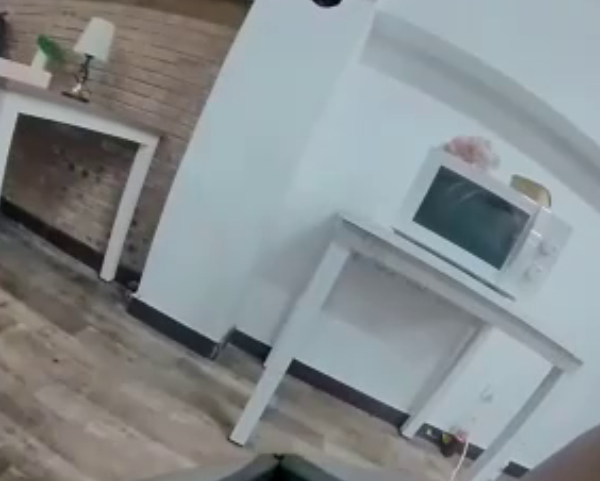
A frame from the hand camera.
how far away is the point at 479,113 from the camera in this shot About 1.22 m.
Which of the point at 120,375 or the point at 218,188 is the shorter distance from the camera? The point at 120,375.
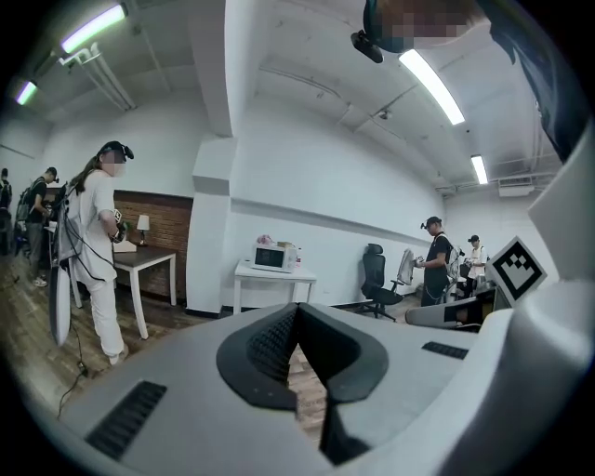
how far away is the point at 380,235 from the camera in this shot About 2.39 m.
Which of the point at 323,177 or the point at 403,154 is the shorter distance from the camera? The point at 323,177.
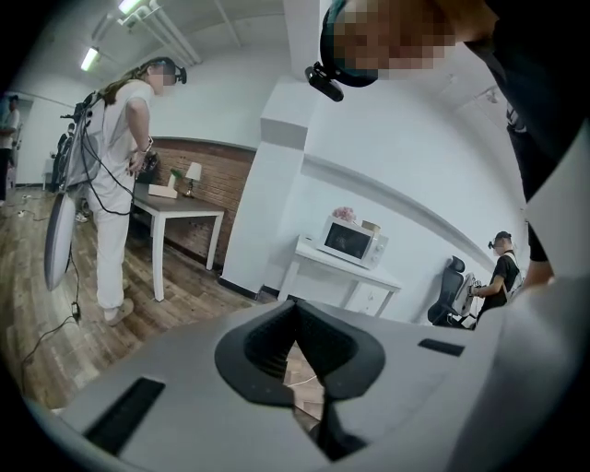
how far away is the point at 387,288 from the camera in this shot About 0.80 m.
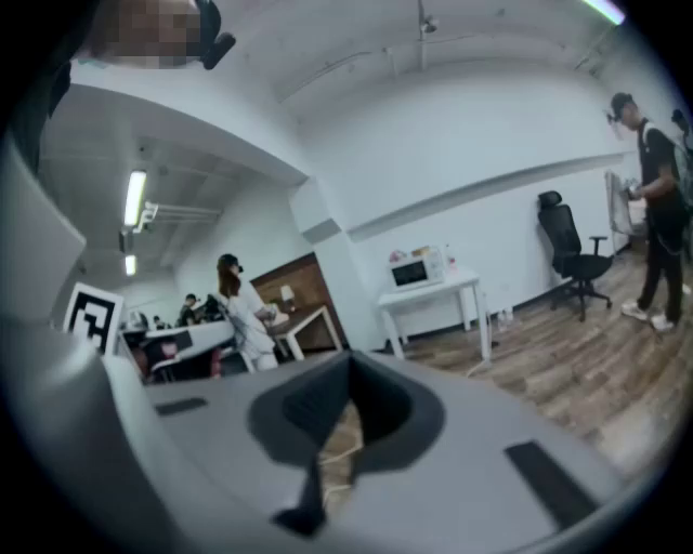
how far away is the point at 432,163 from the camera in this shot About 1.32 m.
